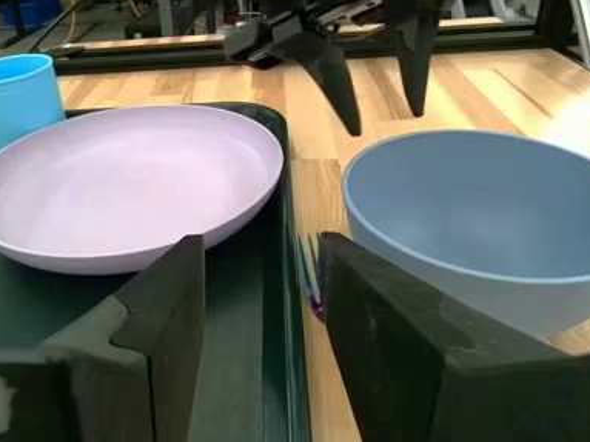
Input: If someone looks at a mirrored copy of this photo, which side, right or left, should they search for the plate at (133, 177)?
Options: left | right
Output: right
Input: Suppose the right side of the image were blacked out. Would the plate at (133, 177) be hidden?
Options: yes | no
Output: no
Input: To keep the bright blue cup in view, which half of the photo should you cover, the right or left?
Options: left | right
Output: right
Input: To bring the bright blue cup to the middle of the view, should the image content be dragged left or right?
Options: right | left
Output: right
